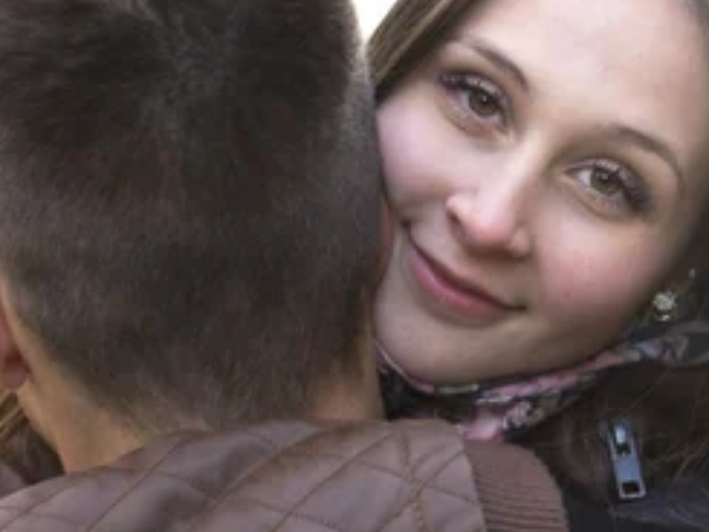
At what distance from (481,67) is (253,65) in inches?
21.6

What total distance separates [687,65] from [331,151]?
0.59 metres

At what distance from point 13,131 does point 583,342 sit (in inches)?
32.6

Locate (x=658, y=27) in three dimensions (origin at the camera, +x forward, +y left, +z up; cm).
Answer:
(201, -37, 29)

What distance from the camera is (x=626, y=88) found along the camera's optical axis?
6.51 ft

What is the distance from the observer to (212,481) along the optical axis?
1.50 meters

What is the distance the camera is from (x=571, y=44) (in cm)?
200

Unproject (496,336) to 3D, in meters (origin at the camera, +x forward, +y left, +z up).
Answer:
(2.01, -0.17, -0.09)

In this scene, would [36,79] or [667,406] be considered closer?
[36,79]

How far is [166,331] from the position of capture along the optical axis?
156 cm

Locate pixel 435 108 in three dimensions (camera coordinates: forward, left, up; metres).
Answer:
(2.03, -0.10, 0.19)

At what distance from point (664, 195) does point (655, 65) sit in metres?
0.16

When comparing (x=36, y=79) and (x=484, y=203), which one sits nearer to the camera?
(x=36, y=79)

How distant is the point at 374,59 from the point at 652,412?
58 centimetres

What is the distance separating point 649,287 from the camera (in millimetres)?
2111

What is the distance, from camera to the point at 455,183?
77.8 inches

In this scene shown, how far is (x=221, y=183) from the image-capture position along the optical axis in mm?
1534

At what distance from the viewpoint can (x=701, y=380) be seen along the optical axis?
2123 millimetres

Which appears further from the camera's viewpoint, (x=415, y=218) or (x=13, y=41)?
(x=415, y=218)

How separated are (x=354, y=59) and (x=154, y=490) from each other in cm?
49

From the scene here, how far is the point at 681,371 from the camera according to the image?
2.11 m
